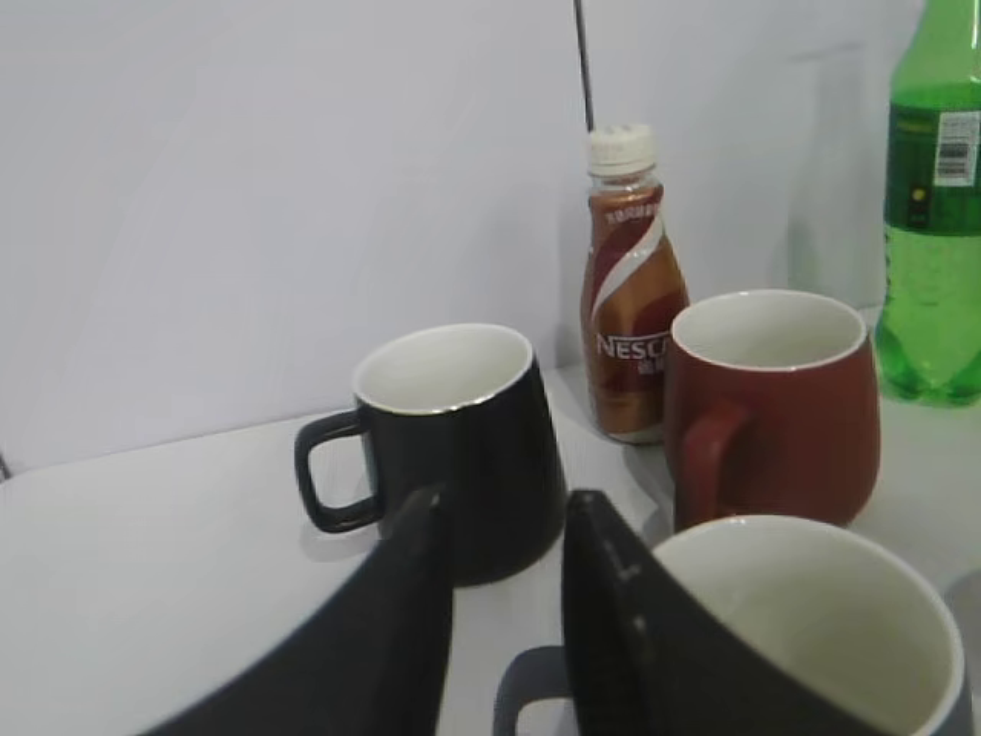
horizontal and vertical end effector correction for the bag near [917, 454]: Not in view.
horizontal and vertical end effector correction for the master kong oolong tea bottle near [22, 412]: Not in the image.
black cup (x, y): [797, 630]
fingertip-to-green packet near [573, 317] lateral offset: Not visible.
